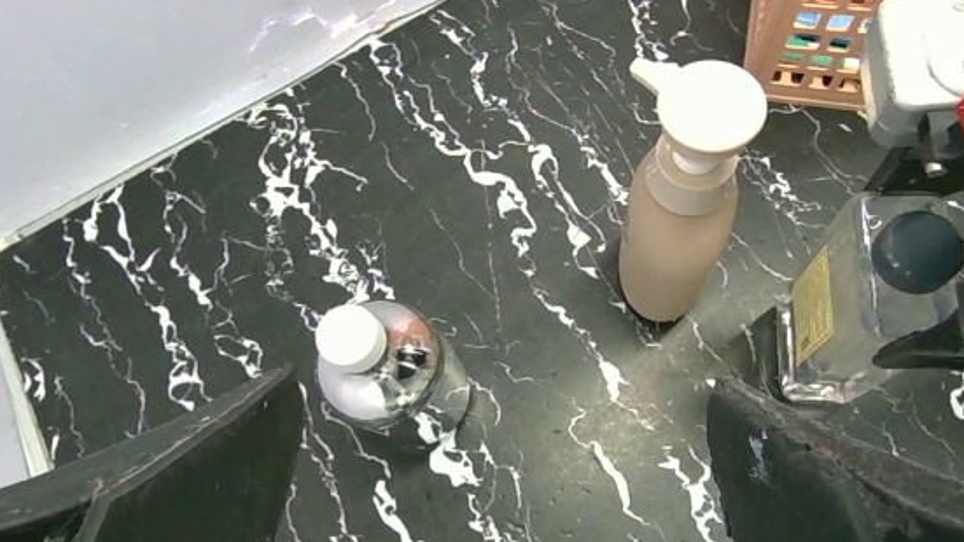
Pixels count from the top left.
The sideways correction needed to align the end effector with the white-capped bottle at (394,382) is 5.9 cm to the left.
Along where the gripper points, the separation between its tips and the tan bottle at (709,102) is 18.6 cm.
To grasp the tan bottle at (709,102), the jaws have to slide right.
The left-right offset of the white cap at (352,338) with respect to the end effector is 7.4 cm to the left.
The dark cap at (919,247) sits 29.6 cm from the camera.
